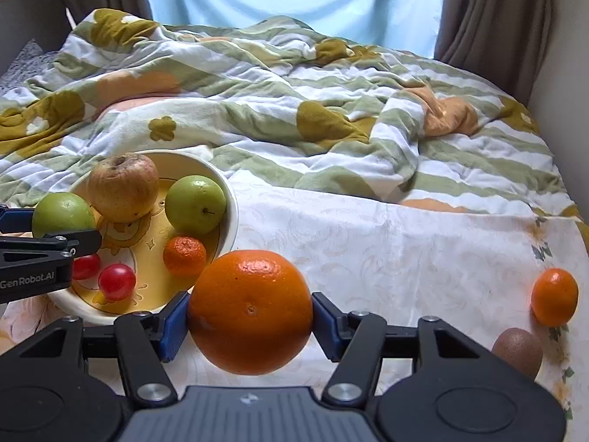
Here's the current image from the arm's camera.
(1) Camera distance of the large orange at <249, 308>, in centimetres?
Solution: 11 centimetres
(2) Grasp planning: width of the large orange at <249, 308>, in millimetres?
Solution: 48 millimetres
